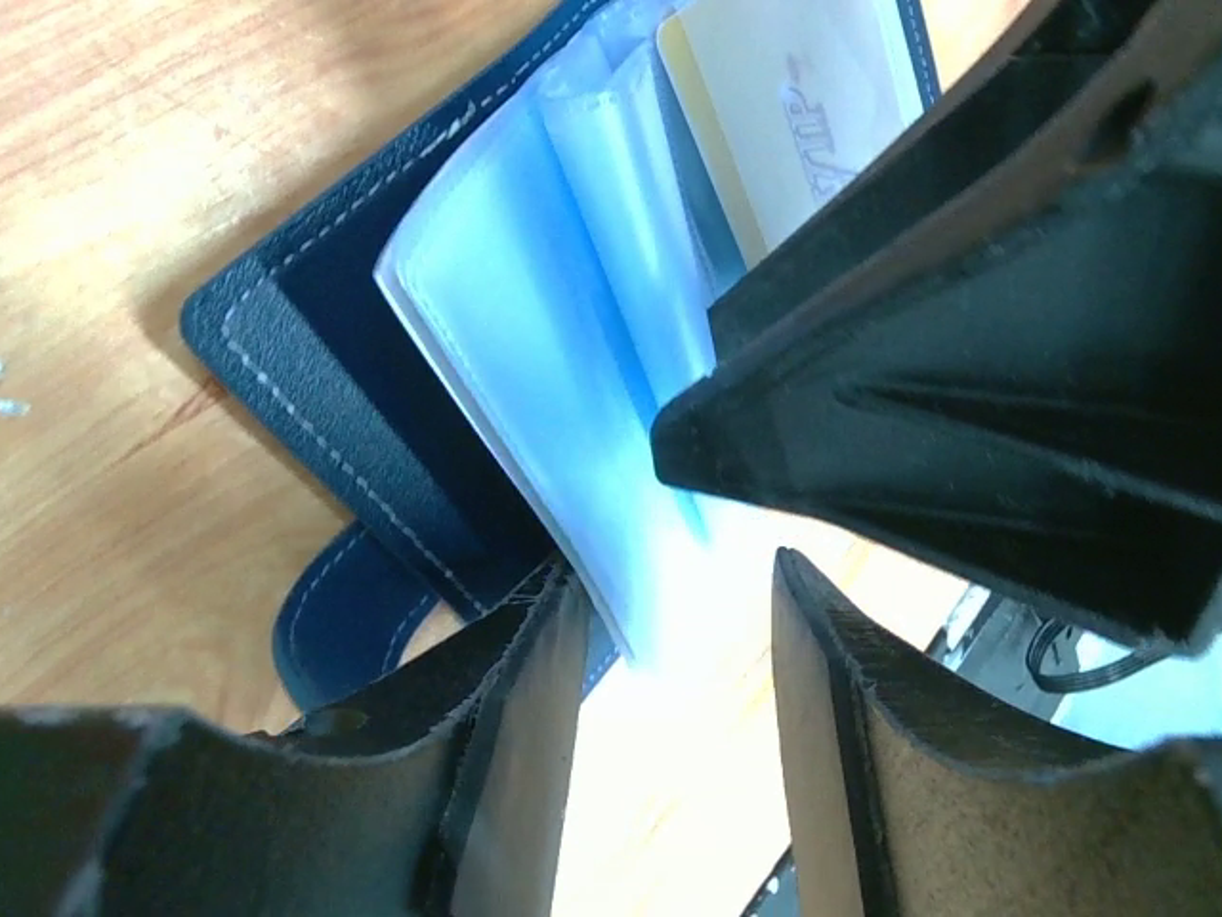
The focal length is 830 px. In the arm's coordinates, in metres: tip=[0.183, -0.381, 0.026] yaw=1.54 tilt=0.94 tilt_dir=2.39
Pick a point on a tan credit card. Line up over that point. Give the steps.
Tan credit card: pixel (791, 67)
Where the gripper would land: (655, 554)
Offset right in the picture ≈ 0.030 m
Offset up in the picture ≈ 0.088 m
Picture right, in the arm's axes = (cos(yaw), sin(yaw)) = (cos(1.54), sin(1.54)) = (0.031, 1.000)
Picture up, in the arm's axes = (-sin(yaw), cos(yaw)) = (-1.000, 0.031)
Move = offset right · picture right + offset up · picture up = 0.030 · (0.031, 1.000) + 0.088 · (-1.000, 0.031) = (-0.087, 0.033) m
New position = tip + move = (0.183, -0.381) + (-0.087, 0.033) = (0.096, -0.348) m
Distance to move = √((-0.087)² + 0.033²) = 0.093 m
Lined up already (within 0.02 m)? 0.093 ≥ 0.02, so no
